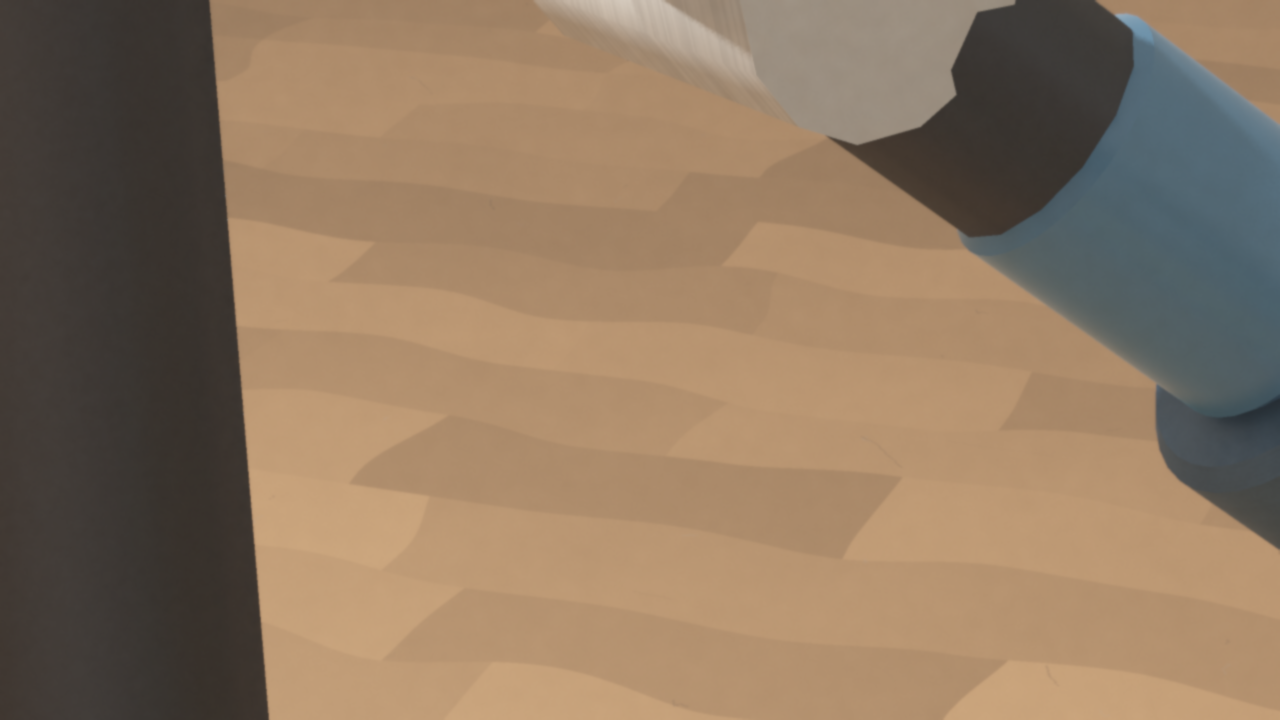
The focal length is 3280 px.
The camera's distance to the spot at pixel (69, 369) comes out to 0.401 m.
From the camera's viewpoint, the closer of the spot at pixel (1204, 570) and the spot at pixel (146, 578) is the spot at pixel (146, 578).
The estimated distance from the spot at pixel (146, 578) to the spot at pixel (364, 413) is 0.743 m.
